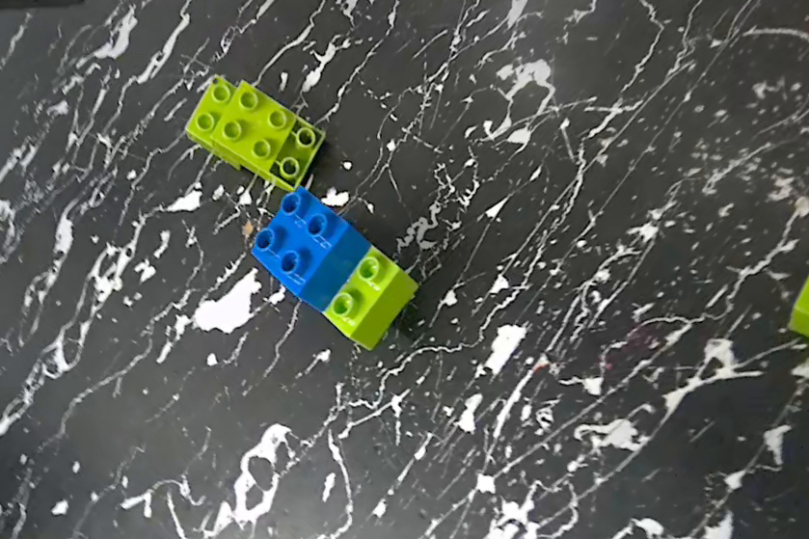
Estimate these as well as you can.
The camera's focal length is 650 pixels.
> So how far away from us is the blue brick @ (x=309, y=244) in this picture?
Close to 0.238 m.
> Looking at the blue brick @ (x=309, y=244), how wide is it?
About 0.035 m, judging by the image.
